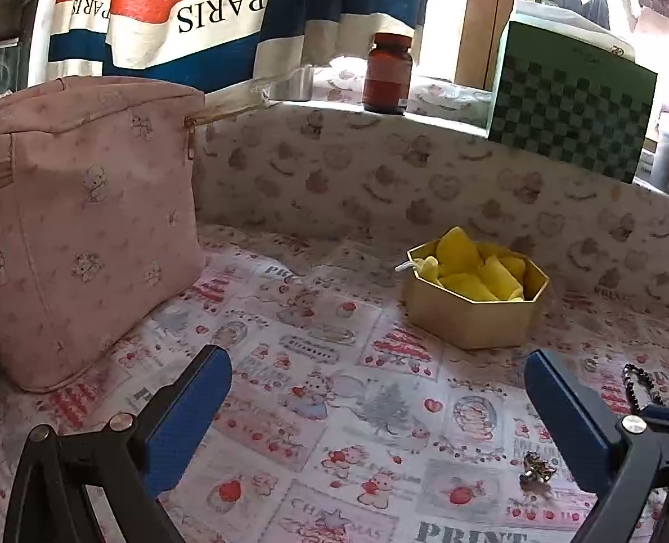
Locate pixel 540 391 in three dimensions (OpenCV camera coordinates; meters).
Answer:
(0.061, 0.038, 0.087)

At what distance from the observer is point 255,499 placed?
0.453ft

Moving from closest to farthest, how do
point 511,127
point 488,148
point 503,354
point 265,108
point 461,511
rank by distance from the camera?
point 461,511 → point 503,354 → point 511,127 → point 488,148 → point 265,108

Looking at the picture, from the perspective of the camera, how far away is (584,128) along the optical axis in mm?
257

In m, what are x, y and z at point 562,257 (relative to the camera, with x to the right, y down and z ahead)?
(0.274, -0.013, 0.351)

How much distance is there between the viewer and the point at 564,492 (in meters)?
0.130

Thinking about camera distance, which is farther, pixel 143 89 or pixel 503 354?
pixel 503 354

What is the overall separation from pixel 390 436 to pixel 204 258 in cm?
24.8

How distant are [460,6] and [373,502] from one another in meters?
0.604

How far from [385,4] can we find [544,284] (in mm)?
339

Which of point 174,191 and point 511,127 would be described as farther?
point 511,127

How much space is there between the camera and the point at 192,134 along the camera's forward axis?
254 mm

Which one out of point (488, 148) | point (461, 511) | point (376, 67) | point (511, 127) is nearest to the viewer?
point (461, 511)

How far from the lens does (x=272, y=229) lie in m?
0.484

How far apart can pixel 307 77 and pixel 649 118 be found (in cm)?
44.2

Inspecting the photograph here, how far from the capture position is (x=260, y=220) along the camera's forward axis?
484 mm

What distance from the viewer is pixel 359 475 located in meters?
0.155

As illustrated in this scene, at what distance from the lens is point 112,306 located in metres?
0.206

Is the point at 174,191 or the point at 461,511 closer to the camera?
the point at 461,511

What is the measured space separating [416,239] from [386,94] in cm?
18.1

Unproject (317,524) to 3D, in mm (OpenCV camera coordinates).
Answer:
(-12, 118, 129)

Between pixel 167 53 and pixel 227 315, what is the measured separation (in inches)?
13.71

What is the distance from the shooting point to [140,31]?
329 millimetres
